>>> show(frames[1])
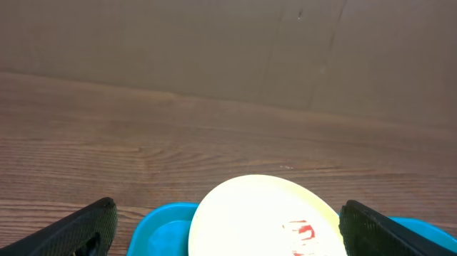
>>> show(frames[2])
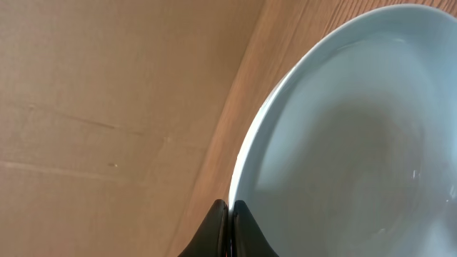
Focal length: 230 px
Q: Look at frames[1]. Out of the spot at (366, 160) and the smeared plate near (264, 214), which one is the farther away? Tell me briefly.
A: The spot at (366, 160) is further away.
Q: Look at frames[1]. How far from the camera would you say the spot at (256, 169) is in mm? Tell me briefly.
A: Roughly 394 mm.
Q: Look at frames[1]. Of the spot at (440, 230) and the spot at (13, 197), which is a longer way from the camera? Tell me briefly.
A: Farther: the spot at (440, 230)
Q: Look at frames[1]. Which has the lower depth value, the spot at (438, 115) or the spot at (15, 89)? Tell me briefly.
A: The spot at (15, 89), by the look of it.
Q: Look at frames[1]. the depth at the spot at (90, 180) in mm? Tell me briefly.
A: Looks like 310 mm.
